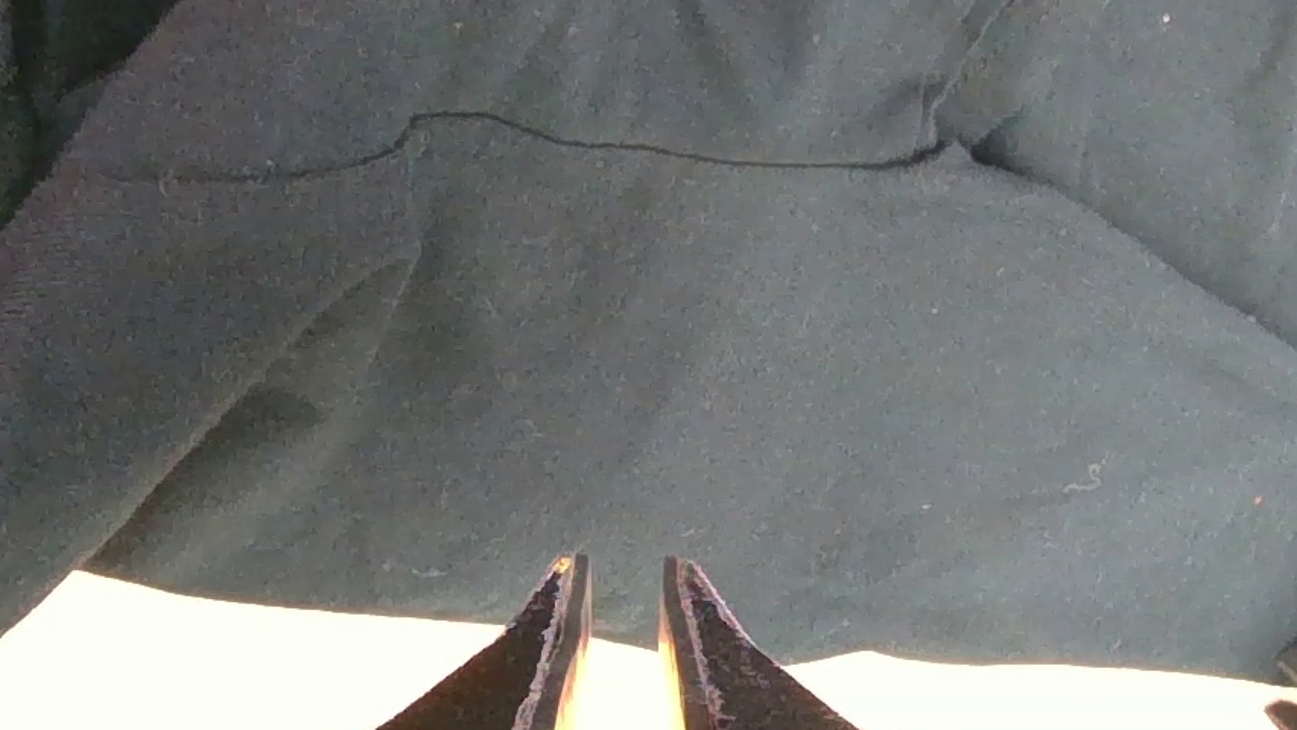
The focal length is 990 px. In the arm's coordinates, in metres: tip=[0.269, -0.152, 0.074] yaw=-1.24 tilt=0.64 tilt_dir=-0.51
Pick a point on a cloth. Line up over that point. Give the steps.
Cloth: pixel (517, 259)
Where the gripper would land: (468, 419)
Offset right in the image ≈ 0.011 m
Offset up in the image ≈ 0.032 m
Image right, in the arm's axes = (cos(yaw), sin(yaw)) = (cos(-1.24), sin(-1.24)) = (0.325, -0.946)
Image up, in the arm's axes = (-sin(yaw), cos(yaw)) = (0.946, 0.325)
Move = offset right * image right + offset up * image up = 0.011 * (0.325, -0.946) + 0.032 * (0.946, 0.325) = (0.034, 0.000) m
Target = tip + move = (0.269, -0.152) + (0.034, 0.000) = (0.303, -0.152) m
Distance to move = sqrt(0.034^2 + 0.000^2) = 0.034 m
Lined up already (within 0.02 m)? 0.034 >= 0.02, so no
